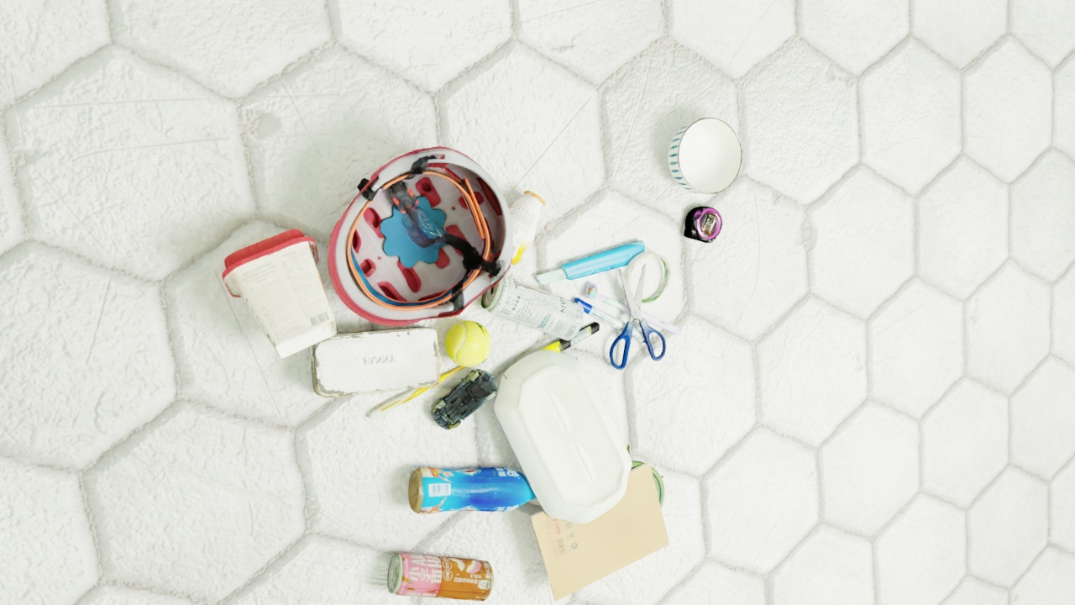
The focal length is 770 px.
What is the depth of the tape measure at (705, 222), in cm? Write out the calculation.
Opposite edges: (684, 224), (722, 224)
Real size across the view ≈ 6.2 cm
Size in pixels = 722 − 684 = 38 px
Distance = focal length × real size ÷ size in pixels = 770 × 6.2 ÷ 38 = 125.6 cm
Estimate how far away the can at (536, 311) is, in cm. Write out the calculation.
Opposite edges: (488, 290), (584, 326)
Real size across the view ≈ 15.0 cm
Size in pixels = √((584 − 488)² + (326 − 290)²) = 103 px
Distance = focal length × real size ÷ size in pixels = 770 × 15.0 ÷ 103 = 112.1 cm
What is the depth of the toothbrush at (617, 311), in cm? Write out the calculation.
Opposite edges: (586, 285), (678, 332)
Real size across the view ≈ 16.3 cm
Size in pixels = √((678 − 586)² + (332 − 285)²) = 103 px
Distance = focal length × real size ÷ size in pixels = 770 × 16.3 ÷ 103 = 121.9 cm
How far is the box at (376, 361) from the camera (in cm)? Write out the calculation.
Opposite edges: (312, 367), (439, 355)
Real size across the view ≈ 17.2 cm
Size in pixels = √((439 − 312)² + (367 − 355)²) = 128 px
Distance = focal length × real size ÷ size in pixels = 770 × 17.2 ÷ 128 = 103.5 cm
